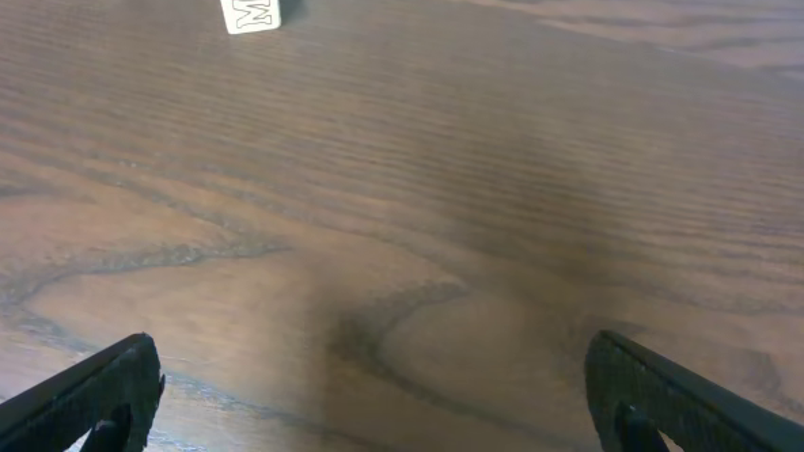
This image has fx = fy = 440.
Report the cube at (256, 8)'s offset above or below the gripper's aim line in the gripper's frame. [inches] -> up by 2.7 in
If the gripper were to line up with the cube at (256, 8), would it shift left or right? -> left
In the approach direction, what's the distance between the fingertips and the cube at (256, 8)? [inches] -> 7.3 in
